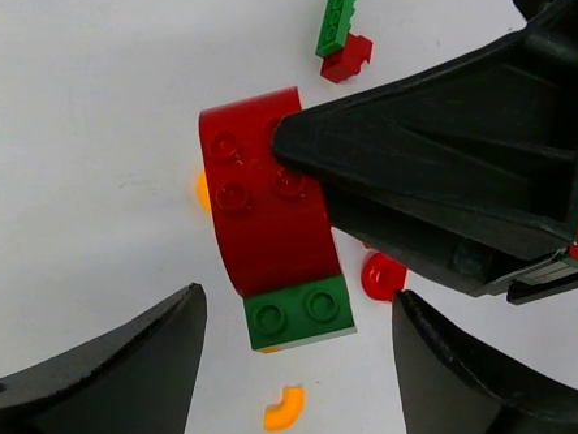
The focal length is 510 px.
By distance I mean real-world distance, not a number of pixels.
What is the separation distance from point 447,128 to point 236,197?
0.061 m

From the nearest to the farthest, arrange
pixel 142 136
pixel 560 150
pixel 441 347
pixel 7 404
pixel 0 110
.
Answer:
pixel 7 404
pixel 441 347
pixel 560 150
pixel 0 110
pixel 142 136

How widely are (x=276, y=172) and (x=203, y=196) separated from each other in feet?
0.851

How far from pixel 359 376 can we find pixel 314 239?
1.156 ft

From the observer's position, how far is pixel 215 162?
0.146 m

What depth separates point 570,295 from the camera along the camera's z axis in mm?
645

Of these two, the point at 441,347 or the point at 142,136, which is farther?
the point at 142,136

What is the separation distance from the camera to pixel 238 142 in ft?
0.479

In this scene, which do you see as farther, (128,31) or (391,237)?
(128,31)

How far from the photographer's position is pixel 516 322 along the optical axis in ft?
1.904

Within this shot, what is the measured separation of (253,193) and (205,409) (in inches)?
11.37

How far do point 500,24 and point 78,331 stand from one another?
1.840ft

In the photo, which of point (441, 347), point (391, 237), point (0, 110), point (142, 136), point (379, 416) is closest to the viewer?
point (441, 347)

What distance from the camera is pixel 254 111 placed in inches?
5.90

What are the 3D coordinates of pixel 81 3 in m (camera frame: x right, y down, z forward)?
(-0.141, -0.146, 0.359)

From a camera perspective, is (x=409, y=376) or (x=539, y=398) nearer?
(x=539, y=398)

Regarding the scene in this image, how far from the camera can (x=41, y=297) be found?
0.332 metres

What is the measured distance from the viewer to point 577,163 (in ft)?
0.401

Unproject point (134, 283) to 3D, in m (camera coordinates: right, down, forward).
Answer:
(-0.108, 0.047, 0.362)

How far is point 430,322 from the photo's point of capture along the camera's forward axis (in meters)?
0.112

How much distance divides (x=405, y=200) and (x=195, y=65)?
307mm

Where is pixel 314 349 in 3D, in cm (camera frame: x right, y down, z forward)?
(2.2, 11.5, 43.5)

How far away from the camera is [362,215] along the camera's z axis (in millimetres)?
161
